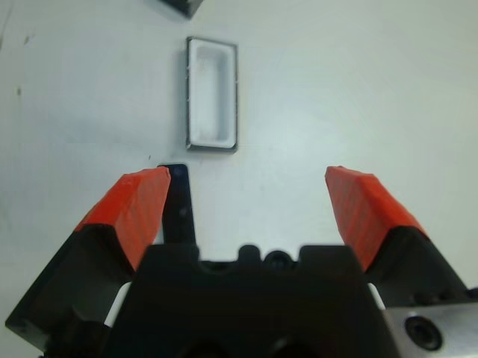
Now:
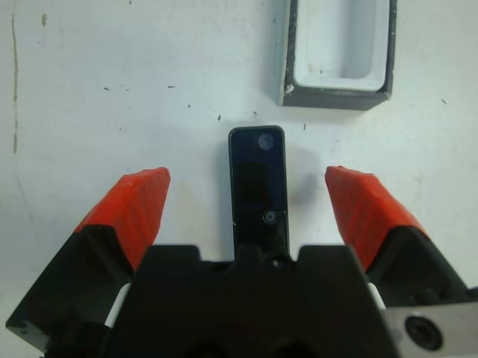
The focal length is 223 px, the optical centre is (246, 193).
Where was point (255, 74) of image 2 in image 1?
[171, 134]
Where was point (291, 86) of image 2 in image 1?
[189, 144]
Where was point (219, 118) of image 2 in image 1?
[149, 157]
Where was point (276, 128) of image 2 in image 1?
[183, 165]
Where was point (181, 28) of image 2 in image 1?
[124, 106]
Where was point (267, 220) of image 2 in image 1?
[181, 214]
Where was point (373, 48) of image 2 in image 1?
[228, 127]
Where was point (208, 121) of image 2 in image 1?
[143, 159]
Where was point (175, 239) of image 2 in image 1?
hidden
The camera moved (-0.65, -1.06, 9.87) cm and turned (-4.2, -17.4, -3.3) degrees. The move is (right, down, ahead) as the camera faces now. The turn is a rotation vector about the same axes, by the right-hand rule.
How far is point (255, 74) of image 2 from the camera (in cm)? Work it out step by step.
Same point in image 1: (171, 134)
Lens distortion: small
With the camera's turn undone = (171, 134) rotated by (4.2, 17.4, 3.3) degrees = (244, 117)
Disparity in y = 117 − 74 = 43 px
Pixels from centre = 117 − 193 = -76 px
Depth = (focal length × move down − pixels from centre × move ahead) ÷ disparity = (223 × (-1.06) − (-76) × 9.87) ÷ 43 = (-236.38 − (-750.12)) ÷ 43 = 513.74 ÷ 43 = 11.9 cm
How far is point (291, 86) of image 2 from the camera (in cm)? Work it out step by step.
Same point in image 1: (189, 144)
Lens distortion: small
With the camera's turn undone = (189, 144) rotated by (4.2, 17.4, 3.3) degrees = (261, 127)
Disparity in y = 127 − 86 = 41 px
Pixels from centre = 127 − 193 = -66 px
Depth = (focal length × move down − pixels from centre × move ahead) ÷ disparity = (223 × (-1.06) − (-66) × 9.87) ÷ 41 = (-236.38 − (-651.42)) ÷ 41 = 415.04 ÷ 41 = 10.1 cm
